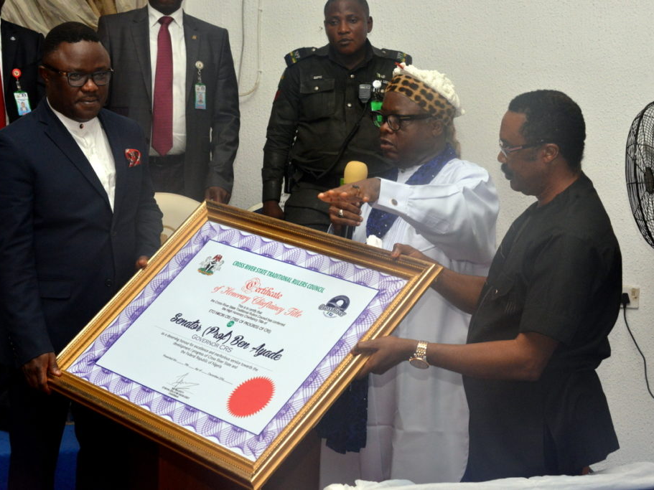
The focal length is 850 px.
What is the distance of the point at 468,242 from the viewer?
2.72 m

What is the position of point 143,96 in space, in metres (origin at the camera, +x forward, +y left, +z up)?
(4.15, 0.90, 0.72)

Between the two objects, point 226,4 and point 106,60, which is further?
point 226,4

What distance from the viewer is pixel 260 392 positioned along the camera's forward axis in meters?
2.18

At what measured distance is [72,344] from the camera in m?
2.50

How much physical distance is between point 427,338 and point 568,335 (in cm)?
81

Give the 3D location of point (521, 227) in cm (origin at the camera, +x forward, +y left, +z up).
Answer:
(241, -55, 5)

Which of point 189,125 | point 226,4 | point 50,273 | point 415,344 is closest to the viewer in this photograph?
point 415,344

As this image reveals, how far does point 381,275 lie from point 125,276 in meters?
0.97

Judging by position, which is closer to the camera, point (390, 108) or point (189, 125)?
point (390, 108)

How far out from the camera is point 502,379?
7.37 ft

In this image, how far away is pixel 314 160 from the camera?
4.20 metres

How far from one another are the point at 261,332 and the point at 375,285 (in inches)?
13.2

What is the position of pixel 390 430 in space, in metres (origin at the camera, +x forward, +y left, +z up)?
(2.90, -0.22, -0.64)

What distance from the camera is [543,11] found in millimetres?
4244

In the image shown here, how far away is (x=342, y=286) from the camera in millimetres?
2336

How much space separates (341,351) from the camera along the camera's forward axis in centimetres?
220

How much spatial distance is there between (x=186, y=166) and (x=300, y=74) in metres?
0.73

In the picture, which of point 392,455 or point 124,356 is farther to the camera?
point 392,455

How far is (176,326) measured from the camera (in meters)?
2.44

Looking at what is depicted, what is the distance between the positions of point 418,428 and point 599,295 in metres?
0.91

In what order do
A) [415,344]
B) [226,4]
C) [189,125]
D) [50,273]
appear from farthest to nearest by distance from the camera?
[226,4]
[189,125]
[50,273]
[415,344]

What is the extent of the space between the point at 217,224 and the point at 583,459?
127 centimetres
